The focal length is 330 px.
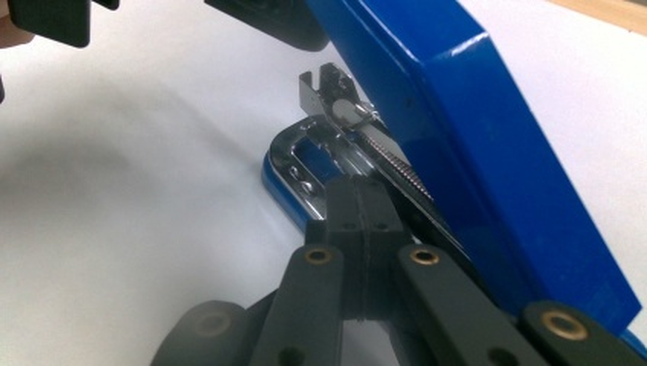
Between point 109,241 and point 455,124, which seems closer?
point 455,124

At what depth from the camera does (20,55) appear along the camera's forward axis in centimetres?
19.5

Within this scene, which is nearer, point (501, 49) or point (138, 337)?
point (138, 337)

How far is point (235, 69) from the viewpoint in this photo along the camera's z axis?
0.184 meters

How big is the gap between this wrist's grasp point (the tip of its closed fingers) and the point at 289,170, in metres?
0.025

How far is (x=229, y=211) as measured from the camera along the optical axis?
129mm

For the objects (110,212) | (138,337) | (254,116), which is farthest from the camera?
(254,116)

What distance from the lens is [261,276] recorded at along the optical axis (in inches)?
4.45

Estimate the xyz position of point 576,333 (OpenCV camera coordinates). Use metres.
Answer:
(0.032, 0.019, 0.041)

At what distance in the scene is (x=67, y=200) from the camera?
133 mm

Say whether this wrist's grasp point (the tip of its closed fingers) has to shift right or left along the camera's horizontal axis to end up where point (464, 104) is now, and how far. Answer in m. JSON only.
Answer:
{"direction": "right", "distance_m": 0.018}

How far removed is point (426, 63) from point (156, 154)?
0.127 metres

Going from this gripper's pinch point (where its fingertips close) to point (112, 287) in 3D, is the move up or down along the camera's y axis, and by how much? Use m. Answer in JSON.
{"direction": "down", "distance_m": 0.029}

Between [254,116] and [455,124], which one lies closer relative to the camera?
[455,124]

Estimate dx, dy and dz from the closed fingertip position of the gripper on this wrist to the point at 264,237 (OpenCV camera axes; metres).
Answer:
(-0.030, 0.014, 0.010)

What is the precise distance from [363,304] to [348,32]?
0.059 meters

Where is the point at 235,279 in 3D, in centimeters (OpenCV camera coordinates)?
(-3.0, 3.3, 11.2)

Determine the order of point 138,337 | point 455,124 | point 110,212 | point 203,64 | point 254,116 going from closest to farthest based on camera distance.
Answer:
point 455,124, point 138,337, point 110,212, point 254,116, point 203,64

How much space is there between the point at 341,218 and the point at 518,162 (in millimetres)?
37

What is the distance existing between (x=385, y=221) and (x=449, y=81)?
2.9 centimetres

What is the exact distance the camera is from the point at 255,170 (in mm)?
141

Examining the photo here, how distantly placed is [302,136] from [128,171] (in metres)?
0.078

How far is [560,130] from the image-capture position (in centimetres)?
15.3

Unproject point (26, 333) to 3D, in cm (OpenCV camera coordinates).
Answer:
(-9.3, 4.7, 10.3)

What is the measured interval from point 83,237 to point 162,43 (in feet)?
0.429

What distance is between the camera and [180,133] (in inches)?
6.09

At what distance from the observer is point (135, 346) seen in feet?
0.329
